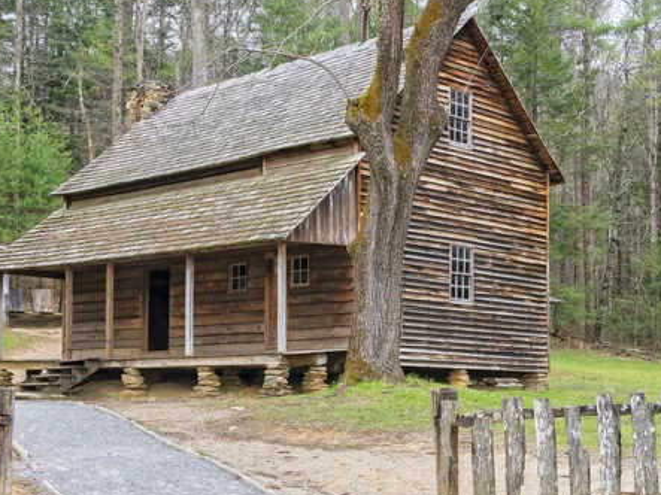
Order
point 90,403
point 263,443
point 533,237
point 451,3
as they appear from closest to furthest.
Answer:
point 263,443 → point 451,3 → point 90,403 → point 533,237

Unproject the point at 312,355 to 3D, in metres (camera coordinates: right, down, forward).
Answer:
(-0.36, 2.15, 20.40)

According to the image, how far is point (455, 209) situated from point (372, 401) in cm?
750

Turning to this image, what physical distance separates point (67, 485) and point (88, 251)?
45.6ft

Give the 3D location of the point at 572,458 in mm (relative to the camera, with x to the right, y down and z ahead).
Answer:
(1928, 1684, 8179)

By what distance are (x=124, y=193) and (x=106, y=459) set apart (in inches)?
606

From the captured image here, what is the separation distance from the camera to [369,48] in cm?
2534

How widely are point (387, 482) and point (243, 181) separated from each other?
12824 mm

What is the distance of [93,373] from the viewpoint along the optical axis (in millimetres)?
24876

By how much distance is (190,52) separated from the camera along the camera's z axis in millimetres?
51851

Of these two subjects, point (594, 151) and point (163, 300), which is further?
point (594, 151)

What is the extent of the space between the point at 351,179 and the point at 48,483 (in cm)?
1152

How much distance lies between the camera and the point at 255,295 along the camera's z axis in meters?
22.7

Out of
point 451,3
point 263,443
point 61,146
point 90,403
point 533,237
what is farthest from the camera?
point 61,146

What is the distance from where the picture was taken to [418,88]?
17976 millimetres

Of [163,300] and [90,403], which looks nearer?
[90,403]

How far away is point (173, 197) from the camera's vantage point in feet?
80.9

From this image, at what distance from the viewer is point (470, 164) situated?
23.5 m

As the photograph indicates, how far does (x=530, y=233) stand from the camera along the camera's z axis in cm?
2508

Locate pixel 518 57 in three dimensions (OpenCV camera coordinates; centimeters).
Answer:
(704, -713, 3868)

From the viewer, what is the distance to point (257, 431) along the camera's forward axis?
15.6 metres

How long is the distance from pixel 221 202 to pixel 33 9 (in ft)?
109
